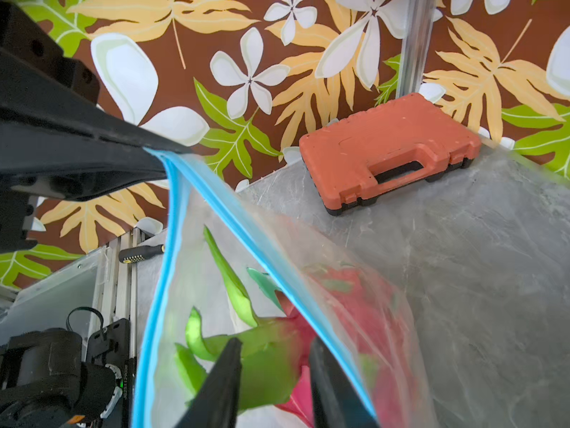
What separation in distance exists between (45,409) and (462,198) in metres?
0.611

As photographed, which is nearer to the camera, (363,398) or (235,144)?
(363,398)

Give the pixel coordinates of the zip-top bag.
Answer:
(266, 240)

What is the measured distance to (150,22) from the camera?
339 mm

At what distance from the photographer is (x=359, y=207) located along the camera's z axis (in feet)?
1.469

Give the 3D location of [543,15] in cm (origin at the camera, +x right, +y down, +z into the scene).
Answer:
(36.8, -26.4, 35.8)

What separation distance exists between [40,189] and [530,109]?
63.1 centimetres

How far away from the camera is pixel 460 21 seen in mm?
458

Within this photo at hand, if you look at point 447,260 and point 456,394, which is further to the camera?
point 447,260

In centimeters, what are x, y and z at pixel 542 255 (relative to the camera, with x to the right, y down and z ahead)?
(34.5, 5.2, 33.7)

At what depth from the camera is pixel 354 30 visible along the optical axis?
48.1 centimetres

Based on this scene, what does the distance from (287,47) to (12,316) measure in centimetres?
75.6

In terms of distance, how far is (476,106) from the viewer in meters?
0.499

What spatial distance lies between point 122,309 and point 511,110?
2.567ft

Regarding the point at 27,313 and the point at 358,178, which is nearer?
the point at 358,178

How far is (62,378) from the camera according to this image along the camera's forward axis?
0.252 meters

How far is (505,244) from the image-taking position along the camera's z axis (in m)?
0.355

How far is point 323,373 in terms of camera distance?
0.075 metres
